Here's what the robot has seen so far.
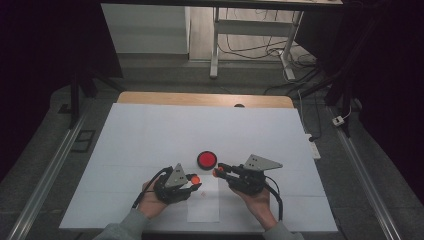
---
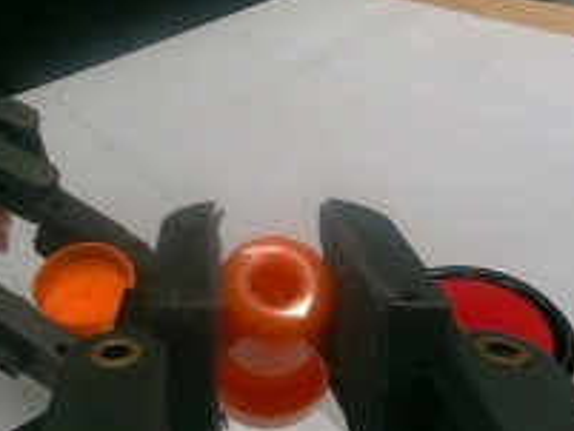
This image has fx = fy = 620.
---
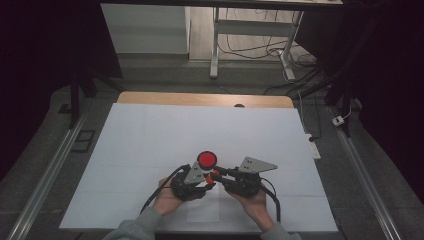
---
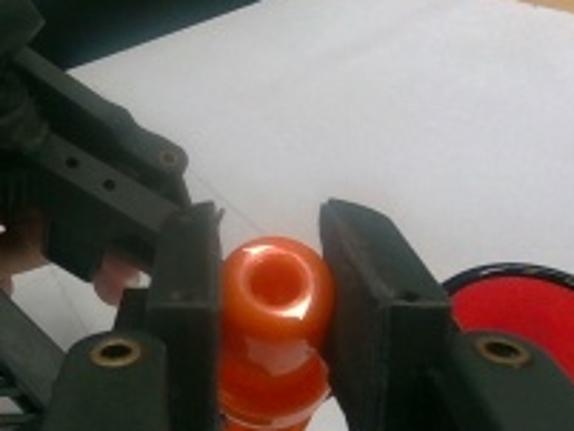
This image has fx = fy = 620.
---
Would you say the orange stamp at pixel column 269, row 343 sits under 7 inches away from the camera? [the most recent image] yep
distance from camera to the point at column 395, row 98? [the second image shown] about 15.7 inches
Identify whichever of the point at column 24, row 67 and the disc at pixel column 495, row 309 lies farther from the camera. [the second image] the point at column 24, row 67
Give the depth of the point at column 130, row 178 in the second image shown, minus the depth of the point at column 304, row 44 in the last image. -4.3 inches
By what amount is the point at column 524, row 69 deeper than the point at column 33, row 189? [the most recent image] about 9.8 inches
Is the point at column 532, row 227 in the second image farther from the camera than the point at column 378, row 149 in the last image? nope
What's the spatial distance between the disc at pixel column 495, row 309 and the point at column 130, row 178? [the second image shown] about 8.5 inches
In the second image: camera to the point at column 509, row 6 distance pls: about 21.4 inches
